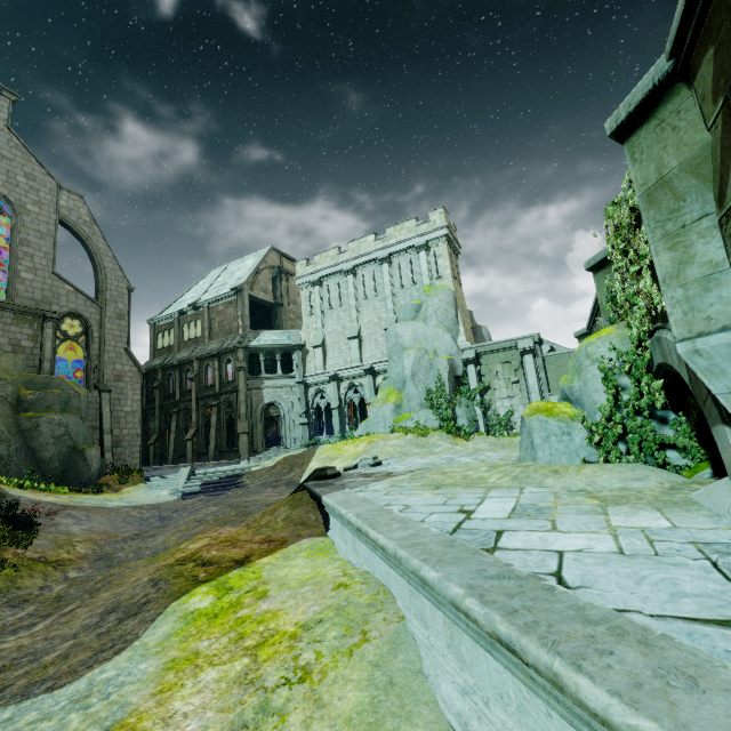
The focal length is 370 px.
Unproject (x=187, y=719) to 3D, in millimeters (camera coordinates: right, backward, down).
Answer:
(-1607, -3307, 3198)

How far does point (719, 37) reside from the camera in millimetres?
3242

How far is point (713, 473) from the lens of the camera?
5961 mm

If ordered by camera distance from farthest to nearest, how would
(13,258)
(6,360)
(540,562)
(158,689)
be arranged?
1. (13,258)
2. (6,360)
3. (158,689)
4. (540,562)

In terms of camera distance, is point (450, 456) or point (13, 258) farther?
point (13, 258)

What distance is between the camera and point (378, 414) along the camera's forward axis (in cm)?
2523

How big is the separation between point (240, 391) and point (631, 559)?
2863 centimetres

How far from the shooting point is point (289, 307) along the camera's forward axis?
37688mm

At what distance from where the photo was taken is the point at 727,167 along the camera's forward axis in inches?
138

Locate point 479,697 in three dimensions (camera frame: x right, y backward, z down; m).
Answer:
(0.84, -2.69, 2.45)

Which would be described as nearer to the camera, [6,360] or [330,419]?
[6,360]

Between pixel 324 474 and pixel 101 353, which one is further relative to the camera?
pixel 101 353

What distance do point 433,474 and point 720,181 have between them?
8.06 m

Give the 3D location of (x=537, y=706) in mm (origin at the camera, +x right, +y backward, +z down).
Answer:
(1021, -2172, 2026)

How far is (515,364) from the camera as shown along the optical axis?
2297 centimetres

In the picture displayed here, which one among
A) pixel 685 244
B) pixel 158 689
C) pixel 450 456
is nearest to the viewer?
pixel 158 689

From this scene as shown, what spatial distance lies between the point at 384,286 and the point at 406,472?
65.6 ft

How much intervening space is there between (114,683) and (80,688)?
423mm

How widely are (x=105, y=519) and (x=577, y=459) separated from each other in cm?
1639

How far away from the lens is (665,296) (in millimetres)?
4348

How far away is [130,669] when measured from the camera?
14.1ft

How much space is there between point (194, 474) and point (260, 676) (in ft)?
63.0

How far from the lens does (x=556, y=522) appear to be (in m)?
4.35
